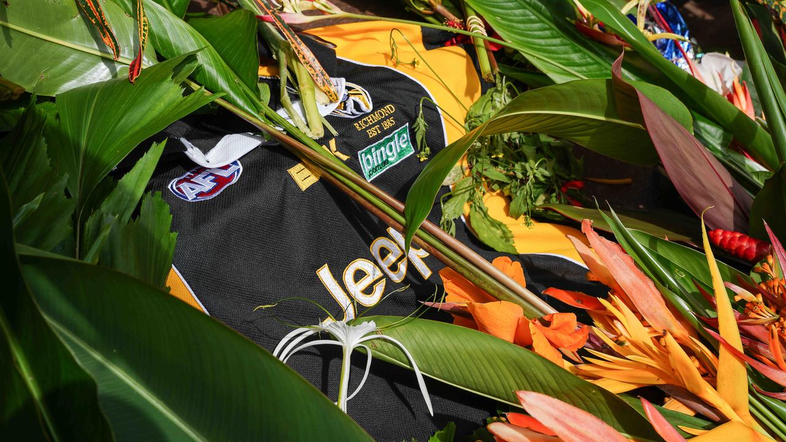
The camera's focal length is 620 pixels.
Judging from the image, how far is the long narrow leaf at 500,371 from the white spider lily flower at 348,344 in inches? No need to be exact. About 6 in, straight-line.
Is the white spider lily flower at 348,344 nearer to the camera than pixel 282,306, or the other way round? The white spider lily flower at 348,344 is the nearer one.
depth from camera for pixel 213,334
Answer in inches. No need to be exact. 17 in from the camera.
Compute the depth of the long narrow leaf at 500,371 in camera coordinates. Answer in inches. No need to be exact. Estimated at 26 in.
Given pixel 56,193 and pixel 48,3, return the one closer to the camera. Pixel 56,193, by the look of it.
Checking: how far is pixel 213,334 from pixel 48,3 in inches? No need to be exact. About 20 in.
